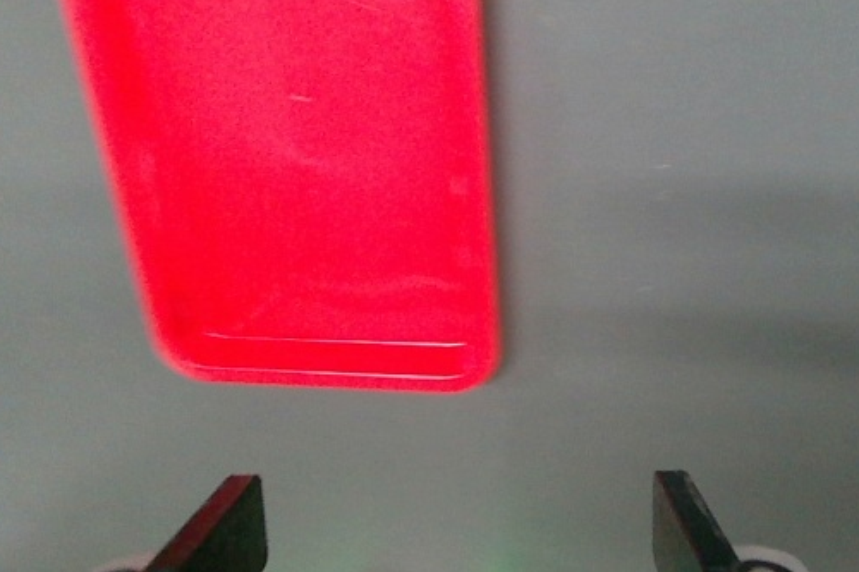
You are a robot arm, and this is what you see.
Query: please estimate depth for the shallow red plastic tray @ (x=279, y=35)
A) 435 millimetres
B) 181 millimetres
C) 281 millimetres
D) 673 millimetres
Result: A) 435 millimetres
Query: Up or down in the image to point at the shallow red plastic tray @ (x=279, y=35)?
A) up
B) down
Result: A) up
Query: How far apart sideways are the gripper tips and the shallow red plastic tray @ (x=279, y=35), and in what direction?
A) right by 137 millimetres
B) left by 137 millimetres
Result: B) left by 137 millimetres
